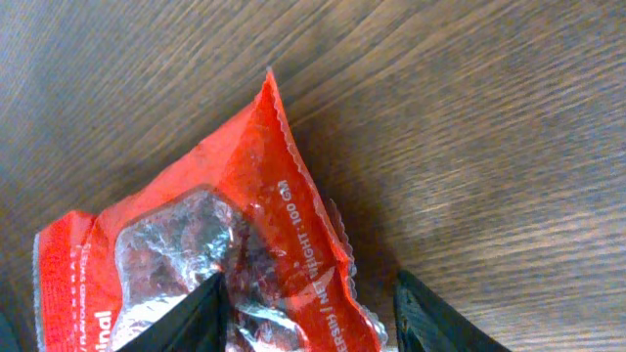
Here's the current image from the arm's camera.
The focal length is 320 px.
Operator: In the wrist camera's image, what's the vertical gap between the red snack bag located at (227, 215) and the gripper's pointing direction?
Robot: Roughly 0.028 m up.
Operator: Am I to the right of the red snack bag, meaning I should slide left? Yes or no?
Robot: Yes.
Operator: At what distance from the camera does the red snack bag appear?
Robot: It's roughly 0.081 m from the lens.
